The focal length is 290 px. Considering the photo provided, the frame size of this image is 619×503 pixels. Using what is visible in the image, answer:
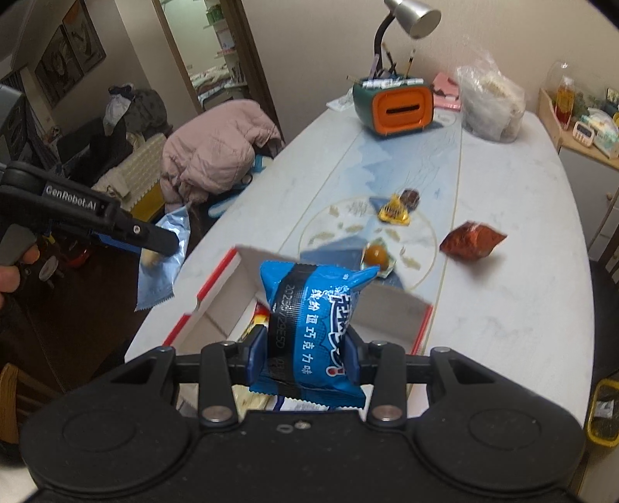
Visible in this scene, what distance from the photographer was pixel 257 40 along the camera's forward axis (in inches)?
42.02

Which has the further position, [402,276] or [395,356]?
[402,276]

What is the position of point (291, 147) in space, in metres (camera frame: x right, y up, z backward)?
(-0.038, 0.331, -0.778)

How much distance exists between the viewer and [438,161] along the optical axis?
0.61m

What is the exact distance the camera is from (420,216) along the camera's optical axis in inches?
20.16

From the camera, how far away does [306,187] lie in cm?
63.9

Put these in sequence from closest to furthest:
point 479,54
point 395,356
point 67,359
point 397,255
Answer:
point 395,356, point 397,255, point 479,54, point 67,359

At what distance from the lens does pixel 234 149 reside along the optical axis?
1.06m

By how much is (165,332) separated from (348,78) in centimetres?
110.2

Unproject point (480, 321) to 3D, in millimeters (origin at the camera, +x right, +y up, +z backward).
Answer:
(258, -85, -361)

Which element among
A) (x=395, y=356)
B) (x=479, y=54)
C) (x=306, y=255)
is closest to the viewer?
(x=395, y=356)

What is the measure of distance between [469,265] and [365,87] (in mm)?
516

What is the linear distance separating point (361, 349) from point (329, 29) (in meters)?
1.29

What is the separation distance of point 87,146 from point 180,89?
102.9 cm

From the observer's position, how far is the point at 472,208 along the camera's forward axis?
0.50 meters

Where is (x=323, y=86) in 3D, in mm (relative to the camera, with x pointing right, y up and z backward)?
(86, 819, -1149)

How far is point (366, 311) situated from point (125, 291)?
1.75m

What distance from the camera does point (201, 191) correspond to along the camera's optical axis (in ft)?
3.83

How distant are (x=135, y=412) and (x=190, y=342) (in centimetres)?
34.2

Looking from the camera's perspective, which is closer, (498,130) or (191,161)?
(498,130)

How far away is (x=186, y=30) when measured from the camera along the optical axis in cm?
244.6

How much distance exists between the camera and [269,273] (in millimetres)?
146
